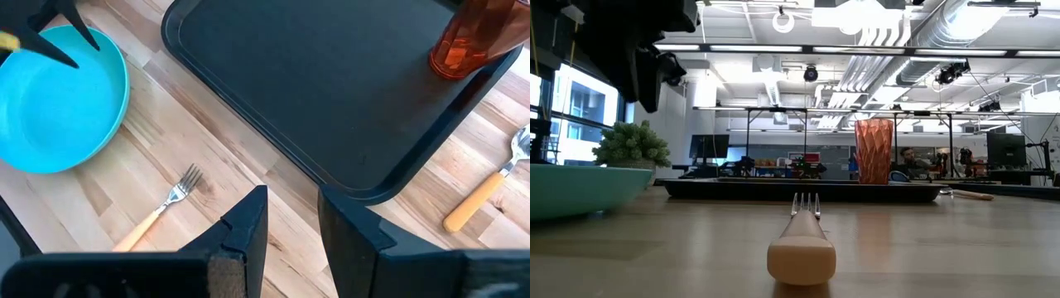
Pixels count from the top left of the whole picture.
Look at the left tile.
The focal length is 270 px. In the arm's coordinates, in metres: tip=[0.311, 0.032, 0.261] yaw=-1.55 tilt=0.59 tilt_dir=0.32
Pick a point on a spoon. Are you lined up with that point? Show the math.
Spoon: pixel (490, 185)
Going straight down, the gripper lands at: (315, 202)
Gap right in the image ≈ 0.221 m
Gap up in the image ≈ 0.020 m
Image right, in the arm's axes = (cos(yaw), sin(yaw)) = (cos(-1.55), sin(-1.55)) = (0.021, -1.000)
Image up, in the arm's axes = (-sin(yaw), cos(yaw)) = (1.000, 0.021)
Move = gap right * image right + gap up * image up = 0.221 * (0.021, -1.000) + 0.020 * (1.000, 0.021) = (0.025, -0.221) m
Target = tip + move = (0.311, 0.032) + (0.025, -0.221) = (0.336, -0.189) m
Distance to move = sqrt(0.025^2 + (-0.221)^2) = 0.222 m
Lined up (within 0.02 m)? 0.222 >= 0.02, so no
